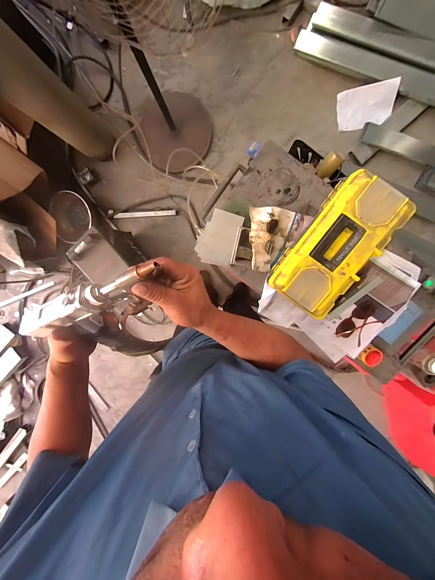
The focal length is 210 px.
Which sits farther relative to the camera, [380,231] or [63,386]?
[380,231]

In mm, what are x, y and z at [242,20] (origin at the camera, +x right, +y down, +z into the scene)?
(154, -1642, 1266)

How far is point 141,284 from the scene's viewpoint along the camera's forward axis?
23.9cm

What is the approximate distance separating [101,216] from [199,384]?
1544 mm

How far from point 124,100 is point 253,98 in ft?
2.80

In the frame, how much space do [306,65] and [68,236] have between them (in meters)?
1.92

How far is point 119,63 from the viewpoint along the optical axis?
1.38m

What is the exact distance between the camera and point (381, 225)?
1.623ft

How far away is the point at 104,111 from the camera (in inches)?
54.93

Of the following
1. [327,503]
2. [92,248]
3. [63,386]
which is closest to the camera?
[327,503]

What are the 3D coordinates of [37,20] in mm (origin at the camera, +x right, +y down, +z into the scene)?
(-1190, -1775, 1369)

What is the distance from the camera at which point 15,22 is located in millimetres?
1181

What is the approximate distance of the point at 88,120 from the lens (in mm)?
1159

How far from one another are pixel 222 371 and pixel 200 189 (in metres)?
1.28

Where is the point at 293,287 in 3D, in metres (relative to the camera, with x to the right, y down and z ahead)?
(0.197, -0.007, 0.537)

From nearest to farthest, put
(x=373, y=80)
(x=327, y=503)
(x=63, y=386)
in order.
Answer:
1. (x=327, y=503)
2. (x=63, y=386)
3. (x=373, y=80)

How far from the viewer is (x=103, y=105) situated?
1.39 meters

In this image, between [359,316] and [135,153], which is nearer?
[359,316]

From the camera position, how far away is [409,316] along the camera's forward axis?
0.71 metres

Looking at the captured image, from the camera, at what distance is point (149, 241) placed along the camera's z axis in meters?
1.48

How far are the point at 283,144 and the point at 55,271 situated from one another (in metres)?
1.90

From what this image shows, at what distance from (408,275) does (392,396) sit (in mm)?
1201

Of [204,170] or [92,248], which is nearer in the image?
[92,248]
